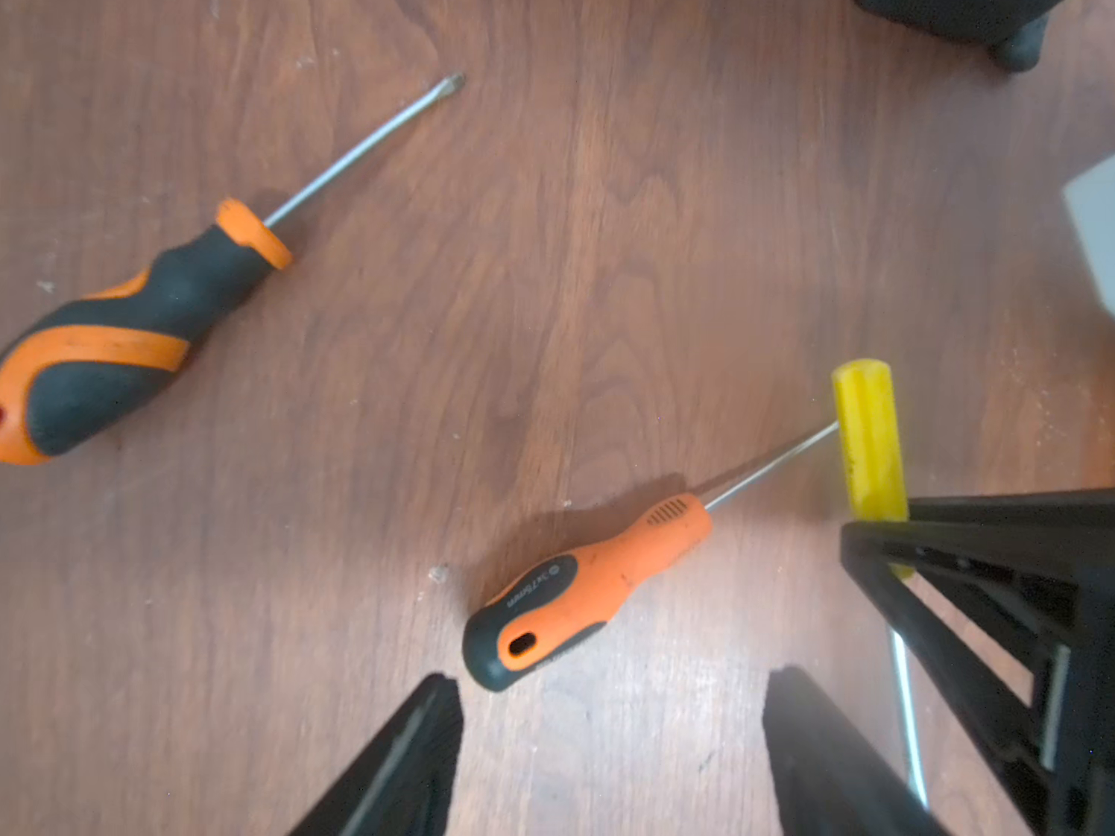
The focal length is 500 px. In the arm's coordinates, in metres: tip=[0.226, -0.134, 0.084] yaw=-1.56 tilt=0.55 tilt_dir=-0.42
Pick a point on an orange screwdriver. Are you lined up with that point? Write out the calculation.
Orange screwdriver: at (562, 601)
Where the gripper would land: (575, 596)
Offset right in the image ≈ -0.003 m
Offset up in the image ≈ -0.001 m
Image right, in the arm's axes = (cos(yaw), sin(yaw)) = (cos(-1.56), sin(-1.56)) = (0.011, -1.000)
Image up, in the arm's axes = (-sin(yaw), cos(yaw)) = (1.000, 0.011)
Move = offset right × image right + offset up × image up = -0.003 × (0.011, -1.000) + (-0.001) × (1.000, 0.011) = (-0.001, 0.003) m
Goal = tip + move = (0.226, -0.134) + (-0.001, 0.003) = (0.225, -0.131) m
Length of the move = √((-0.001)² + 0.003²) = 0.003 m
Lined up (within 0.02 m)? 0.003 < 0.02, so yes
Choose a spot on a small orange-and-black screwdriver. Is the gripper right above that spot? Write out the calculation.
Small orange-and-black screwdriver: at (100, 356)
Where the gripper would land: (575, 596)
Offset right in the image ≈ -0.114 m
Offset up in the image ≈ 0.063 m
Image right, in the arm's axes = (cos(yaw), sin(yaw)) = (cos(-1.56), sin(-1.56)) = (0.011, -1.000)
Image up, in the arm's axes = (-sin(yaw), cos(yaw)) = (1.000, 0.011)
Move = offset right × image right + offset up × image up = -0.114 × (0.011, -1.000) + 0.063 × (1.000, 0.011) = (0.062, 0.115) m
Goal = tip + move = (0.226, -0.134) + (0.062, 0.115) = (0.288, -0.019) m
Length of the move = √(0.062² + 0.115²) = 0.131 m
Lined up (within 0.02 m)? 0.131 ≥ 0.02, so no
